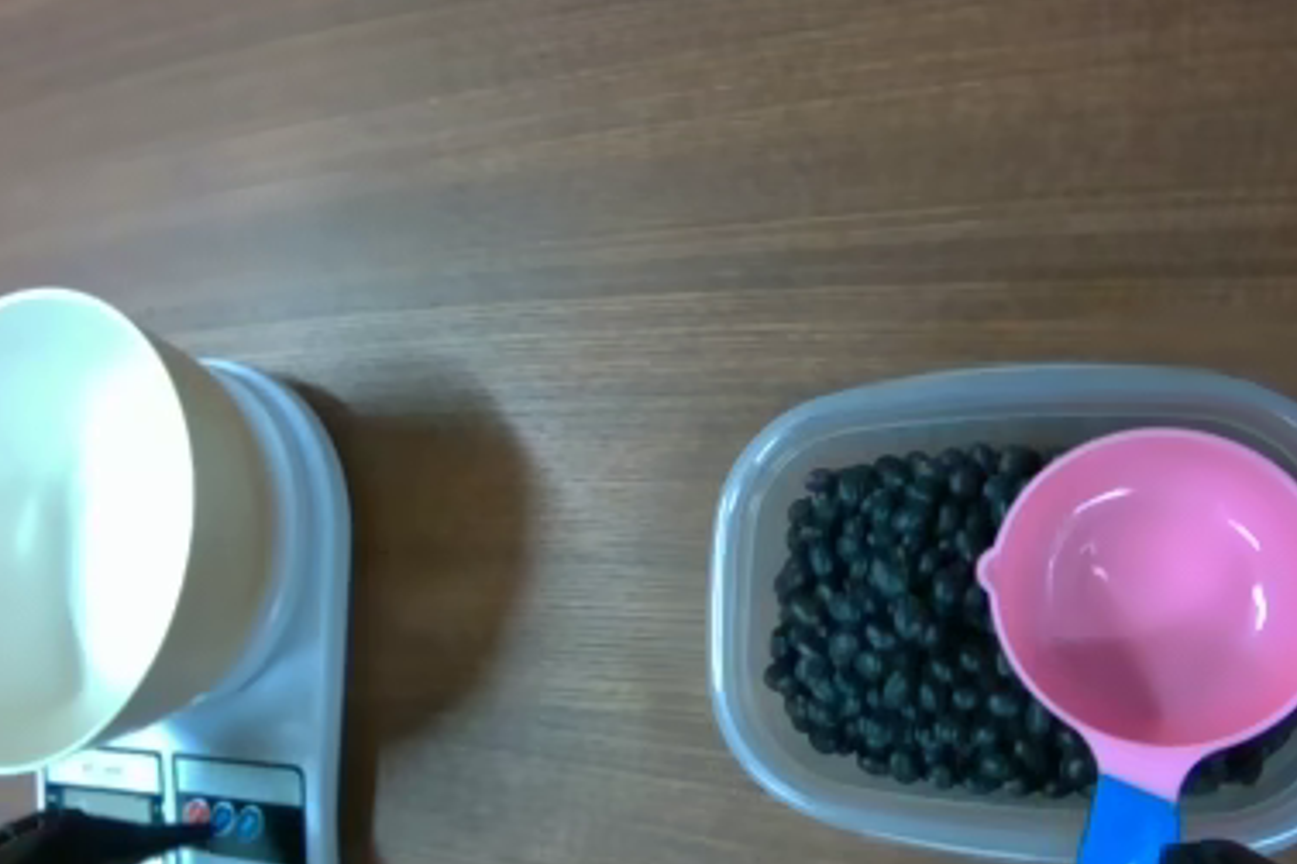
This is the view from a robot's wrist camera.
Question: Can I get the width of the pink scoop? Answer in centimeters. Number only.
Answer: 7.4

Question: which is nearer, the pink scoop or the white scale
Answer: pink scoop

